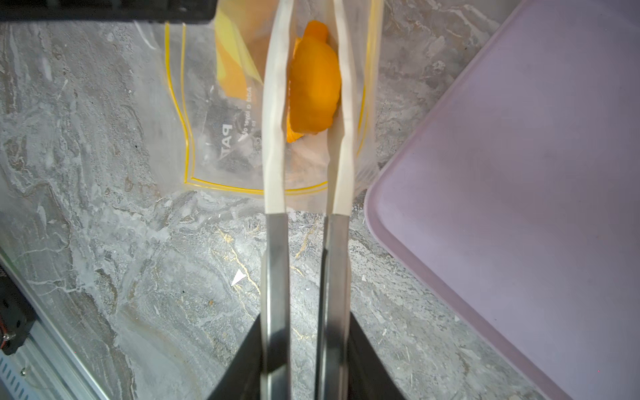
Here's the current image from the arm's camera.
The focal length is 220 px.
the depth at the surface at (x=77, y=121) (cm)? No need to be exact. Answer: approximately 29 centimetres
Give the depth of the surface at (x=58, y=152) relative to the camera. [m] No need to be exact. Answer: approximately 0.30 metres
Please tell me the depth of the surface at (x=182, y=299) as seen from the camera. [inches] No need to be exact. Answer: approximately 10 inches
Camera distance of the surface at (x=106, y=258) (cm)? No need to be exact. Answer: approximately 28 centimetres
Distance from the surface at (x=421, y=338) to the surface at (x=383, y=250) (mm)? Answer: approximately 74 millimetres
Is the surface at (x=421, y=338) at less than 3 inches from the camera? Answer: nope
